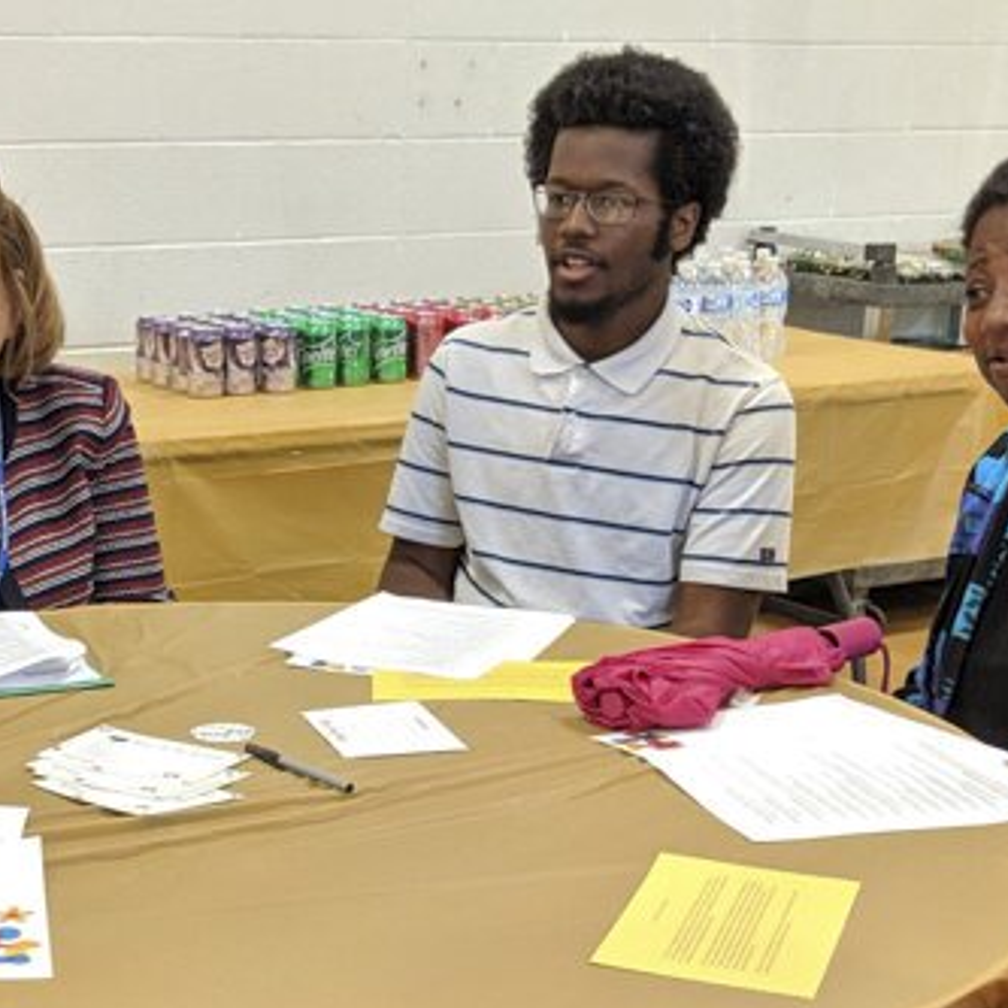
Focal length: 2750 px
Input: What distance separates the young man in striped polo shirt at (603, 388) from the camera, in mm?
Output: 3429 millimetres.
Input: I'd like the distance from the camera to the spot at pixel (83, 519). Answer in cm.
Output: I'd estimate 337.0 centimetres.
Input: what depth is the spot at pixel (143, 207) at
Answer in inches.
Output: That's 188.4 inches.
